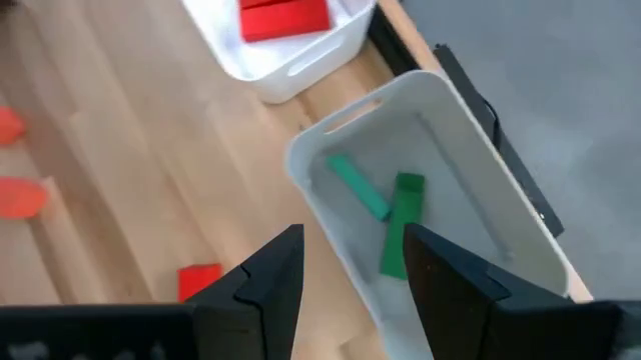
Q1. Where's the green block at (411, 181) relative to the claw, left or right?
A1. right

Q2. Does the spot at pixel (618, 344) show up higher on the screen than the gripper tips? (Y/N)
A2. N

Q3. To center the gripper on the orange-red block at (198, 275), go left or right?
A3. left

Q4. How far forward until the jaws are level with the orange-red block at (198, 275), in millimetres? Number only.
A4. 145

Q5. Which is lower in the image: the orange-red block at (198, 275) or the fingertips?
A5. the orange-red block at (198, 275)

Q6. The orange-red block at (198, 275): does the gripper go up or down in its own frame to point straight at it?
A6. down

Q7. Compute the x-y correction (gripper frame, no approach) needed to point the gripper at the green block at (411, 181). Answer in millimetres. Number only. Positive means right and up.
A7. [67, -51]

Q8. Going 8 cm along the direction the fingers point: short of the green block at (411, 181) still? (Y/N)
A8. Y

